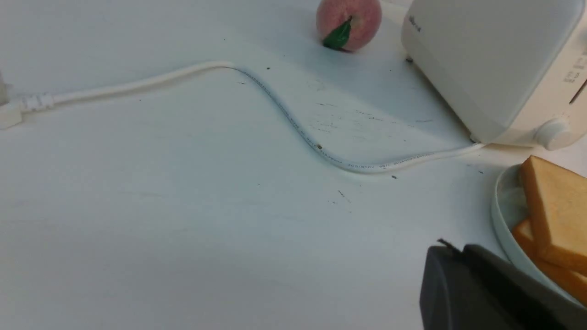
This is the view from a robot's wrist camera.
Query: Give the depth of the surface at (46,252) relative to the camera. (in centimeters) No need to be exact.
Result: About 20 centimeters.
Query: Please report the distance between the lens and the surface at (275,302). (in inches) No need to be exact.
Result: Somewhere near 9 inches.
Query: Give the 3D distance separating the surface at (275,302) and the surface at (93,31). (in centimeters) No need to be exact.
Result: About 29 centimeters apart.
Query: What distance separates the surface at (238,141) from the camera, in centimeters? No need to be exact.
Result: Maybe 31 centimeters.
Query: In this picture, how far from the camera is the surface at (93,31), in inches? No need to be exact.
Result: Looks like 14 inches.
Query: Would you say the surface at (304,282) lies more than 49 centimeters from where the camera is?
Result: nope
